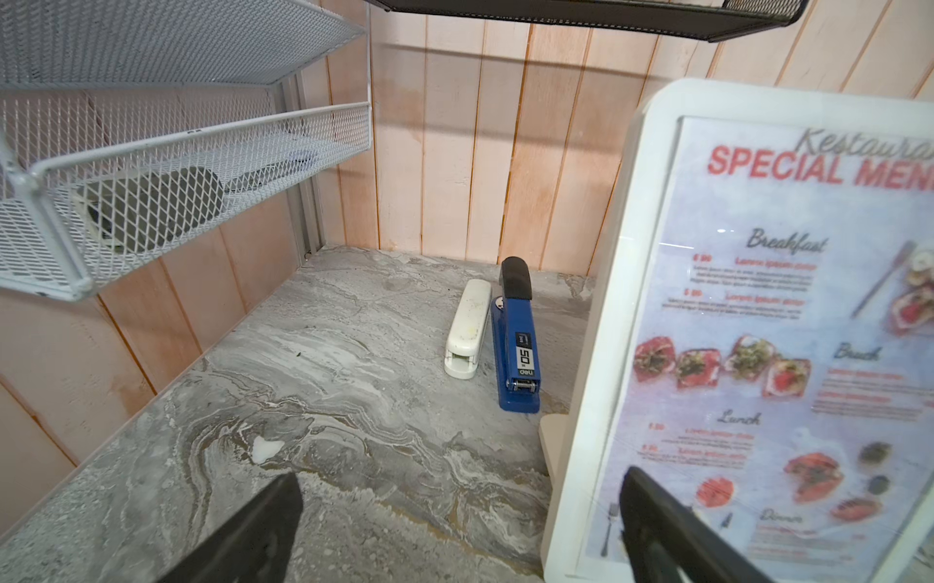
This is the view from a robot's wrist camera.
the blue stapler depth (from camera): 29.4 cm
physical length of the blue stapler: 14.5 cm
